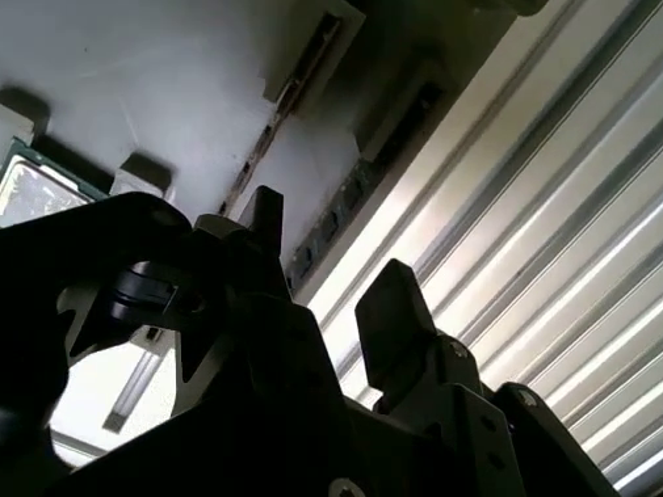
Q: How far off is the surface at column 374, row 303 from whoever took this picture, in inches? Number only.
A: 5.9
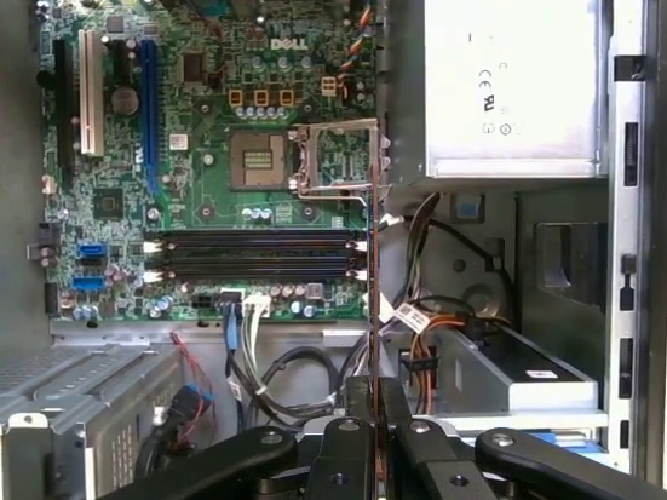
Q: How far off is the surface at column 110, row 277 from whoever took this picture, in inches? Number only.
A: 13.6
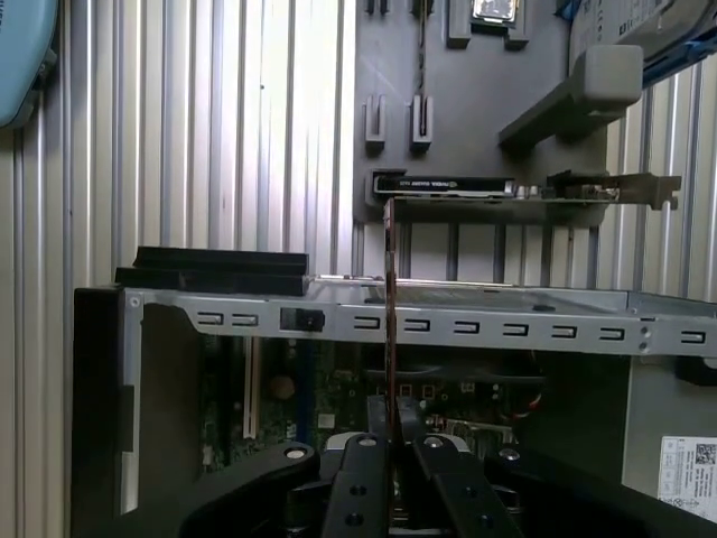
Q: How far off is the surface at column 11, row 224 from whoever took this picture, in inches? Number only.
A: 14.1
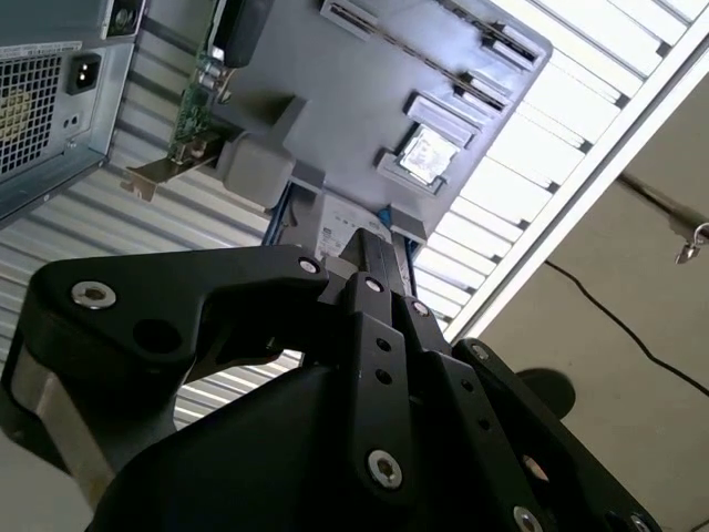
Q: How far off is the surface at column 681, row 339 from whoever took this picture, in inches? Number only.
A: 58.1
